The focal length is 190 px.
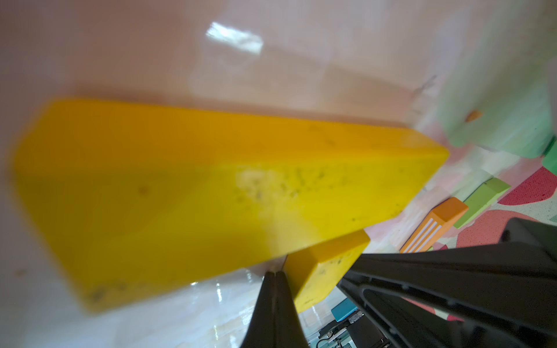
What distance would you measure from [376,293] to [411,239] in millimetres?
126

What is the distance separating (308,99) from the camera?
0.043 m

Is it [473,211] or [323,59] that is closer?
[323,59]

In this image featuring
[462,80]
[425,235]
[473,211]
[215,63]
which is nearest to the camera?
[215,63]

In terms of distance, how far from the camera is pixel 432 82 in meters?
0.059

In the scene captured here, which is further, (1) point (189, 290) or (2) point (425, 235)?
(2) point (425, 235)

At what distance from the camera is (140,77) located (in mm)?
28

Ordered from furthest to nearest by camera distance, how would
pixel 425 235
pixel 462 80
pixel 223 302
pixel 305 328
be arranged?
pixel 305 328, pixel 425 235, pixel 223 302, pixel 462 80

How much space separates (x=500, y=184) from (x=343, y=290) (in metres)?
0.226

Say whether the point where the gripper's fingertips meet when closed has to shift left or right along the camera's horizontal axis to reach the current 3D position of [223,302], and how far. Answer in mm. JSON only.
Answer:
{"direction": "left", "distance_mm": 24}

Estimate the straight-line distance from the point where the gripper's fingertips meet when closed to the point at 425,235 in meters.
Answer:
0.170

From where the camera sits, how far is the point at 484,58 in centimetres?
6.4

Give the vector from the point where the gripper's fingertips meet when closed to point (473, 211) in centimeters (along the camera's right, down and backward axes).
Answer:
(22.1, -0.8, -12.2)

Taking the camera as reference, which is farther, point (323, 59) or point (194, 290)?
point (194, 290)

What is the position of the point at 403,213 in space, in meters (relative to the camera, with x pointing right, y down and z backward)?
(0.089, 0.027, -0.136)

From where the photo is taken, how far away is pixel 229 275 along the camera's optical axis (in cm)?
7.7

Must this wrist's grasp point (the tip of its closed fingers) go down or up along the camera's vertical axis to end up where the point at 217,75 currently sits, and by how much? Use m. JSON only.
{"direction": "up", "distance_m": 0.065}

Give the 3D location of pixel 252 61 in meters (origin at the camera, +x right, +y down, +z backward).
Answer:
(-0.004, -0.017, -0.033)

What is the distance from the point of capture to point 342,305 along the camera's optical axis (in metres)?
0.279

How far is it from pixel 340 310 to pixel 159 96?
342 millimetres

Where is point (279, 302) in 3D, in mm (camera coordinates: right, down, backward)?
(1, 46, -72)

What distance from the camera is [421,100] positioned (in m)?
0.062

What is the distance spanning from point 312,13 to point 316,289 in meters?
0.097

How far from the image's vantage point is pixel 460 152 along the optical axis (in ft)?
0.366

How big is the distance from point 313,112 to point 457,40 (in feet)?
0.150

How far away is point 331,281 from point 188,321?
0.219 ft

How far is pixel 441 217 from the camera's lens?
166 millimetres
